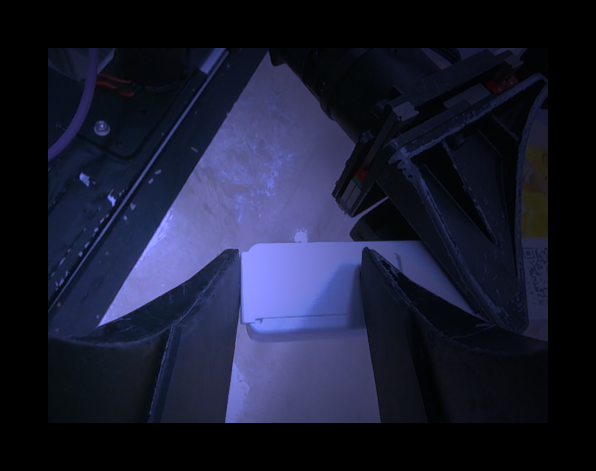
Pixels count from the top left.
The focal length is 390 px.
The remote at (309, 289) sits 14 cm from the camera.
